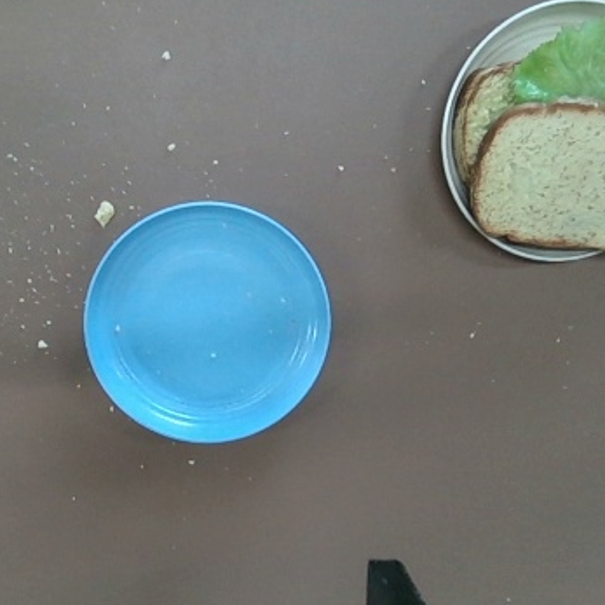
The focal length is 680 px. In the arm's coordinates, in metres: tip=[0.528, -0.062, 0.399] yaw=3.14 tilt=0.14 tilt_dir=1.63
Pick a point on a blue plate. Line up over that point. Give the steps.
Blue plate: pixel (210, 311)
Going straight down, the gripper lands at: (195, 284)
Offset right in the picture ≈ 0.012 m
Offset up in the picture ≈ -0.022 m
Picture right, in the arm's axes = (cos(yaw), sin(yaw)) = (cos(3.14), sin(3.14)) = (-1.000, 0.002)
Picture up, in the arm's axes = (-sin(yaw), cos(yaw)) = (-0.002, -1.000)
Move = offset right × picture right + offset up × picture up = 0.012 × (-1.000, 0.002) + (-0.022) × (-0.002, -1.000) = (-0.012, 0.022) m
Target = tip + move = (0.528, -0.062) + (-0.012, 0.022) = (0.516, -0.040) m
Distance to move = √((-0.012)² + 0.022²) = 0.025 m
Lined up before moving (within 0.02 m)? 0.025 ≥ 0.02, so no
